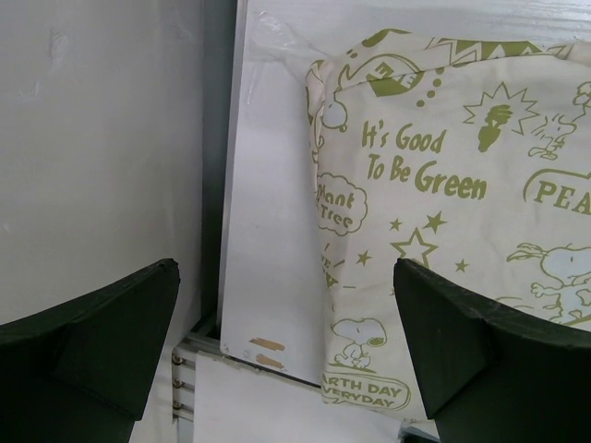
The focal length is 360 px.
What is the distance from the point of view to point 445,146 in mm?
200

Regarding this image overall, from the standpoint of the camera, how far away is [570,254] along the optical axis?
0.647 ft

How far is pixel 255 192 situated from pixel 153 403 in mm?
239

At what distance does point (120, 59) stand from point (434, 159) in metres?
0.196

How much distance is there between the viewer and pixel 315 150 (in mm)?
217

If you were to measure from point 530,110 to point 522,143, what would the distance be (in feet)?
0.056

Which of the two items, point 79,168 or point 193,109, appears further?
point 193,109

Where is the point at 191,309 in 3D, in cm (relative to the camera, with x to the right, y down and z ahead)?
(-10.5, 8.2, 35.5)

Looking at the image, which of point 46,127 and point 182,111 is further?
point 182,111

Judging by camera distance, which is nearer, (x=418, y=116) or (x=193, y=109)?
(x=418, y=116)

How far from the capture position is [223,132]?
0.990 ft

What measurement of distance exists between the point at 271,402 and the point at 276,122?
0.248m

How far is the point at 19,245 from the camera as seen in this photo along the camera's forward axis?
18.0 cm

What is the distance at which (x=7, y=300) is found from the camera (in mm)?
180

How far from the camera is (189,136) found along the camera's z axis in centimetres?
29.1

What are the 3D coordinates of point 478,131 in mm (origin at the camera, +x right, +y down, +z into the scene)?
(98, -52, 195)

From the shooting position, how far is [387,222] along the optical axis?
220 mm
